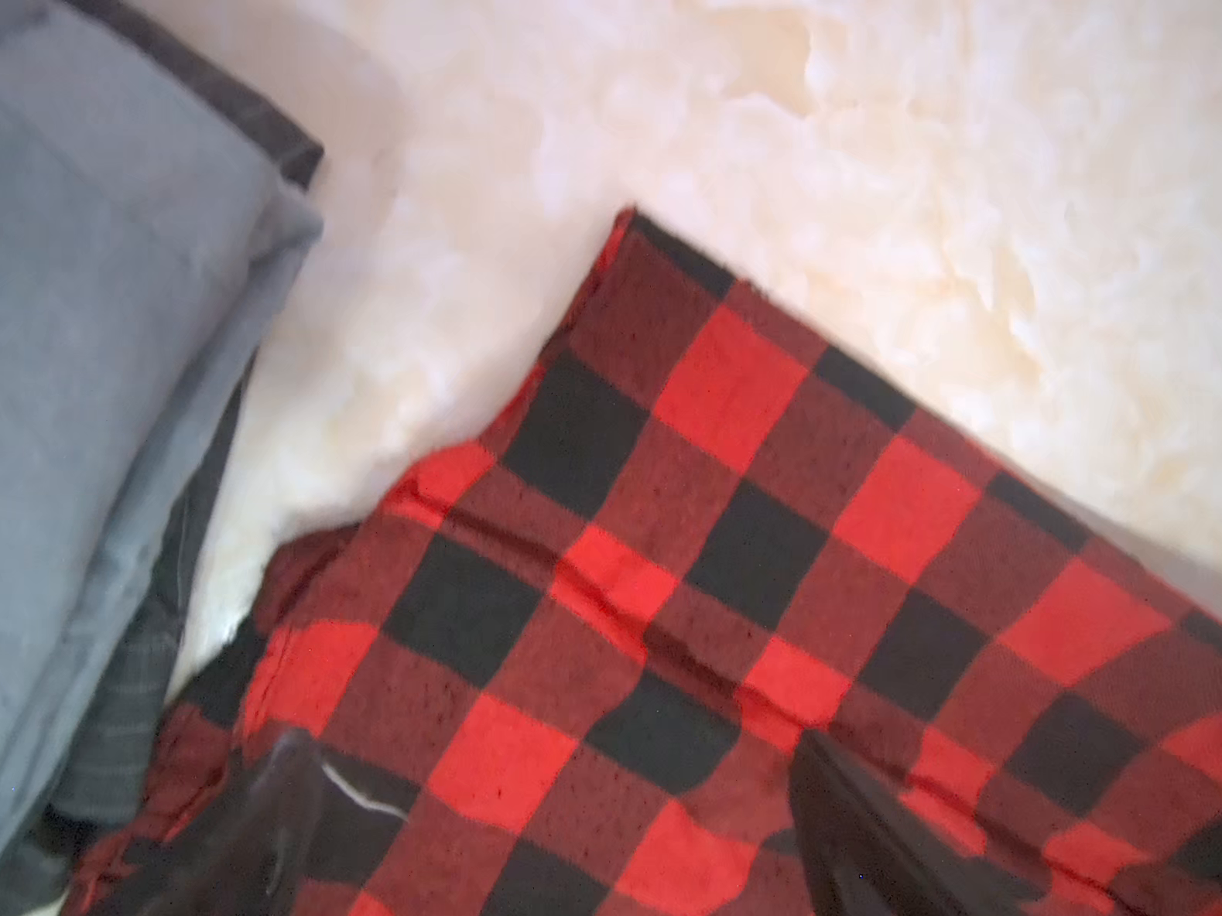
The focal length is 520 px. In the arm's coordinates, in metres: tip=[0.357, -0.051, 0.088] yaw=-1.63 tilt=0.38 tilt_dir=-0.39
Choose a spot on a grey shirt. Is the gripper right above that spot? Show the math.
Grey shirt: at (28, 403)
Spot straight below the gripper: (516, 610)
Offset right in the image ≈ -0.097 m
Offset up in the image ≈ 0.061 m
Image right, in the arm's axes = (cos(yaw), sin(yaw)) = (cos(-1.63), sin(-1.63)) = (-0.059, -0.998)
Image up, in the arm's axes = (-sin(yaw), cos(yaw)) = (0.998, -0.059)
Move = offset right × image right + offset up × image up = -0.097 × (-0.059, -0.998) + 0.061 × (0.998, -0.059) = (0.067, 0.093) m
Target = tip + move = (0.357, -0.051) + (0.067, 0.093) = (0.424, 0.042) m
Distance to move = √(0.067² + 0.093²) = 0.115 m
Lined up (within 0.02 m)? 0.115 ≥ 0.02, so no
